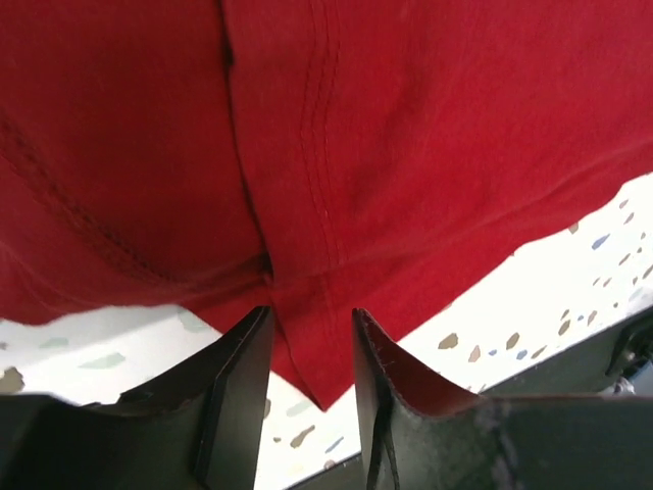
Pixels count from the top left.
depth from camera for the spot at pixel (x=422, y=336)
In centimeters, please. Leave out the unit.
24.0
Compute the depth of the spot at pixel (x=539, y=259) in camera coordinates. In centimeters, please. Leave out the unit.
26.0
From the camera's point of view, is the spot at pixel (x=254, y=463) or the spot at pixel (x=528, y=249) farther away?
spot at pixel (x=528, y=249)
